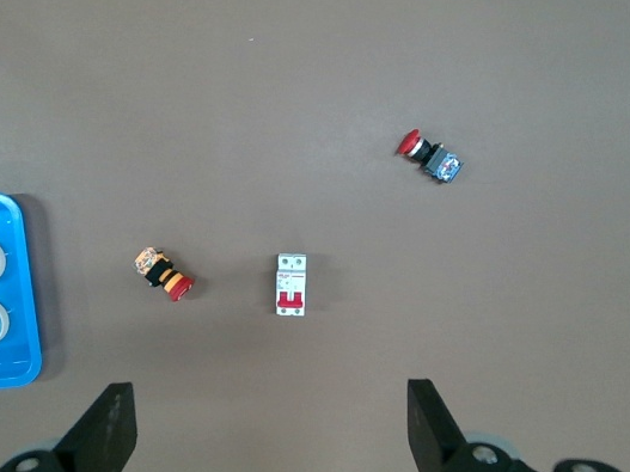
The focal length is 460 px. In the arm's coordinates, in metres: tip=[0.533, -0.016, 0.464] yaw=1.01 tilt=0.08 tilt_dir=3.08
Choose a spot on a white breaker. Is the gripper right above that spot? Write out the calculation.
White breaker: at (292, 265)
Spot straight below the gripper: (303, 248)
Error right in the picture ≈ -0.014 m
Error up in the picture ≈ -0.018 m
Picture right, in the arm's axes = (cos(yaw), sin(yaw)) = (cos(1.01), sin(1.01)) = (0.532, 0.847)
Picture up, in the arm's axes = (-sin(yaw), cos(yaw)) = (-0.847, 0.532)
Move = error right · picture right + error up · picture up = -0.014 · (0.532, 0.847) + (-0.018) · (-0.847, 0.532) = (0.008, -0.021) m
Goal = tip + move = (0.533, -0.016) + (0.008, -0.021) = (0.541, -0.037) m
Length of the move = √(0.008² + (-0.021)²) = 0.022 m
Lined up (within 0.02 m)? 0.022 ≥ 0.02, so no
